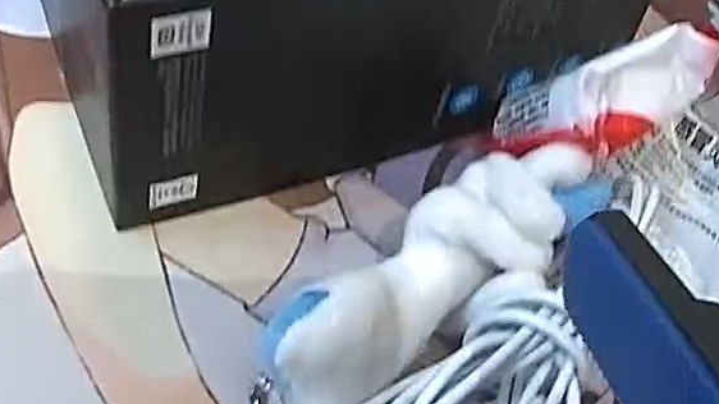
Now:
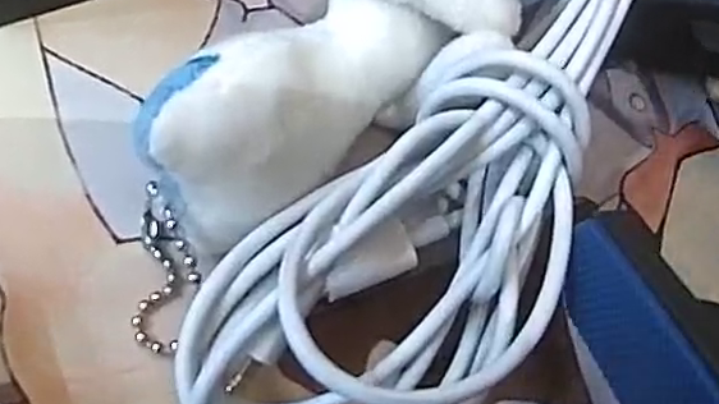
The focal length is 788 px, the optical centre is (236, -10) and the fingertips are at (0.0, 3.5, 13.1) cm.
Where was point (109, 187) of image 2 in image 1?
[219, 373]
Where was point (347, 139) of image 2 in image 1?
[415, 348]
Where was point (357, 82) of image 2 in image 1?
[426, 306]
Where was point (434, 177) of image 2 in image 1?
[481, 383]
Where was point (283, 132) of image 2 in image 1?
[372, 348]
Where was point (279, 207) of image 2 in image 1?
[363, 399]
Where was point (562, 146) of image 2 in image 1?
[575, 360]
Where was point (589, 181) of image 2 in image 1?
[592, 378]
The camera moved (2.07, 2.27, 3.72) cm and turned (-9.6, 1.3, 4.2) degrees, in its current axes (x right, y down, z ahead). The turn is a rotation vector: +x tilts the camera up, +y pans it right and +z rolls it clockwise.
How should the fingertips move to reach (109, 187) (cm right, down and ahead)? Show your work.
Same point in image 1: (219, 373)
Lens distortion: noticeable, but triangulation still works here
Corrected for the turn = (219, 373) rotated by (9.6, -1.3, -4.2) degrees = (224, 222)
Disparity in x = 224 - 109 = 115 px
Pixels from centre = 224 - 236 = -12 px
Depth = (focal length * move right - pixels from centre * move ahead) / disparity = (788 * 2.07 - (-12) * 3.72) / 115 = (1631.16 - (-44.64)) / 115 = 1675.8 / 115 = 14.6 cm
Right of the camera = (x - centre x) * depth / focal length = (109 - 236) * 14.6 / 788 = -2.4 cm
Down from the camera = (y - centre y) * depth / focal length = (187 - (-10)) * 14.6 / 788 = 3.6 cm
Offset = (right, down, depth) - fingertips = (-2.4, 3.6, 14.6) - (0.0, 3.5, 13.1) = (-2.4, 0.1, 1.5) cm
Would the fingertips close on that exact spot? maybe
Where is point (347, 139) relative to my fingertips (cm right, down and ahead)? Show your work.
Same point in image 1: (415, 348)
Lens distortion: too large to triangulate
Depth by eye: about 12.6 cm
Right of the camera = (x - centre x) * depth / focal length = (347 - 236) * 12.6 / 788 = 1.8 cm
Down from the camera = (y - centre y) * depth / focal length = (139 - (-10)) * 12.6 / 788 = 2.4 cm
Offset = (right, down, depth) - fingertips = (1.8, 2.4, 12.6) - (0.0, 3.5, 13.1) = (1.8, -1.1, -0.5) cm
Would the fingertips close on that exact spot? maybe
